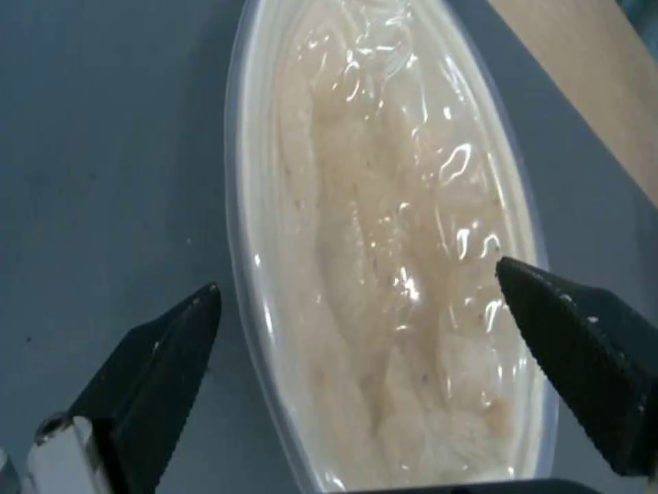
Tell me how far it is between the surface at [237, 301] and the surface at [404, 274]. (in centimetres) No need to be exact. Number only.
9
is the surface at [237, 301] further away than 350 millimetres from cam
No.
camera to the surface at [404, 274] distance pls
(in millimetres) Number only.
180
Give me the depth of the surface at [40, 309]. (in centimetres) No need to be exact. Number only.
12
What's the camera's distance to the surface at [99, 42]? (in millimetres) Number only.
148
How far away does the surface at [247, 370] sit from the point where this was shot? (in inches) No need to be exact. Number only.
6
